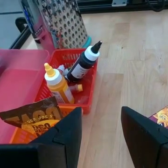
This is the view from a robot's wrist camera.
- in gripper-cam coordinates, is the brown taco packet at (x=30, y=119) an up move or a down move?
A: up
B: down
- B: down
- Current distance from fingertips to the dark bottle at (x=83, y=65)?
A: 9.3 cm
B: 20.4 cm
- B: 20.4 cm
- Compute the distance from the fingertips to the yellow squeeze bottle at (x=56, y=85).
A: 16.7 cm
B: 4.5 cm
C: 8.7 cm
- A: 16.7 cm
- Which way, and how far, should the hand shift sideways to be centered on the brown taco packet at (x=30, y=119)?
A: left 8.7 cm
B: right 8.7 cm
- A: left 8.7 cm
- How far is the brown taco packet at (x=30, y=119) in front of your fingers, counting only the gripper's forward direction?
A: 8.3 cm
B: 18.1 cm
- A: 8.3 cm
